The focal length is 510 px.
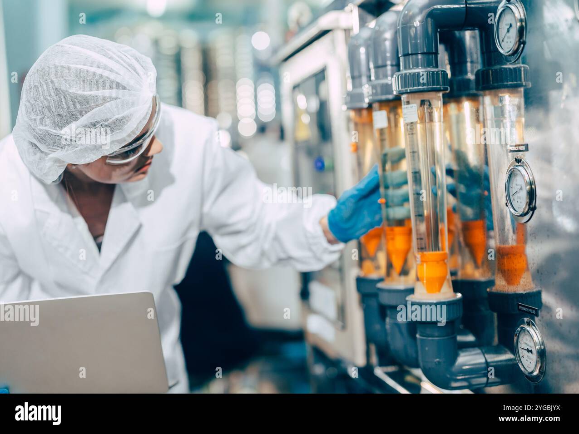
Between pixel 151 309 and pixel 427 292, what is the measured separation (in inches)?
21.5

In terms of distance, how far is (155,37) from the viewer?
294 cm

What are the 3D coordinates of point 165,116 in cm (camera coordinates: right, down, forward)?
(-31, -25, 127)

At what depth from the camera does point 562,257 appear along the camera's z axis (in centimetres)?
91

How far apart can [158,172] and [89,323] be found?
40cm

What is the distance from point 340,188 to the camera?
60.2 inches

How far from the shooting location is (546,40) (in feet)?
2.96

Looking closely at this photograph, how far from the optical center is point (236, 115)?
296 centimetres

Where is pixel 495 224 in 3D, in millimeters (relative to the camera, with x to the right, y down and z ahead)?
(412, 16, 1029)

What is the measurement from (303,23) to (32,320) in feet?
4.66

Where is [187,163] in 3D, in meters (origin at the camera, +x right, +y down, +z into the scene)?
(-0.25, -0.13, 1.27)

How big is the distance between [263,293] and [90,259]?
68.8 inches

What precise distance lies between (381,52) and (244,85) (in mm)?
1978

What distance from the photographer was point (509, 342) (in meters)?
1.02

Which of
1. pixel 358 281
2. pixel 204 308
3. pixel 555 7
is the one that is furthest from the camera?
pixel 204 308

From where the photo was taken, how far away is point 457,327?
108 cm

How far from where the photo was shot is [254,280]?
2851 millimetres

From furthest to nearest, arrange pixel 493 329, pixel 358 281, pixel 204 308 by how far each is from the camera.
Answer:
pixel 204 308 → pixel 358 281 → pixel 493 329

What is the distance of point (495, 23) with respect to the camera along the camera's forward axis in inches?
37.9

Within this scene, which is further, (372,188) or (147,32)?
(147,32)

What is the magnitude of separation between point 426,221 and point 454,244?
0.14m

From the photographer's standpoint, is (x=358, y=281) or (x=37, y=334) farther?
(x=358, y=281)

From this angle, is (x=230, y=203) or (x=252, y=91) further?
(x=252, y=91)
